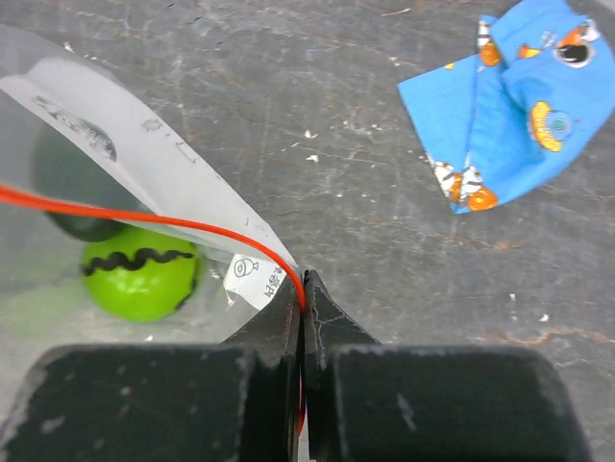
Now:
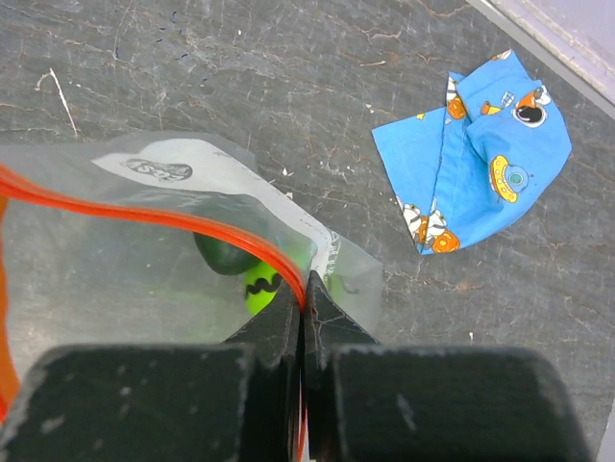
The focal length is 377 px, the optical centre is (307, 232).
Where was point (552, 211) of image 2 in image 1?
[600, 160]
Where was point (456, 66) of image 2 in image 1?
[489, 8]
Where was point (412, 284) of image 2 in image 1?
[447, 245]
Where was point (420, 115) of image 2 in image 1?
[449, 65]
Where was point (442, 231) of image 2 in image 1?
[478, 188]
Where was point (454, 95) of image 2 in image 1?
[486, 40]
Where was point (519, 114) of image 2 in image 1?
[561, 54]
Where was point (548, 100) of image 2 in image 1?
[595, 36]
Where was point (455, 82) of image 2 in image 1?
[488, 25]
